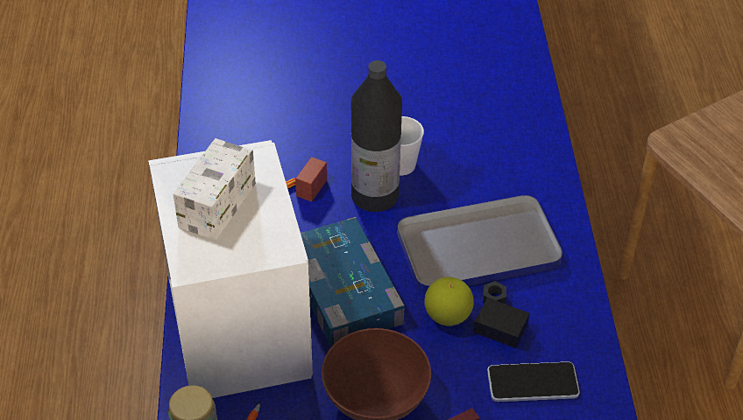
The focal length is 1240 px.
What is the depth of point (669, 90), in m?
3.530
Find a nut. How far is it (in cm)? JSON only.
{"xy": [494, 289], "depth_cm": 213.6}
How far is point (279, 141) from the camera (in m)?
2.395
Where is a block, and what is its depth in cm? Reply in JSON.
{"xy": [311, 178], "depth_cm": 225.9}
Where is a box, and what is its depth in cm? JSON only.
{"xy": [349, 282], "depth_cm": 208.8}
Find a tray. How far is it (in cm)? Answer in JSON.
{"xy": [479, 242], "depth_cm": 221.8}
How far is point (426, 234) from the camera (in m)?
2.231
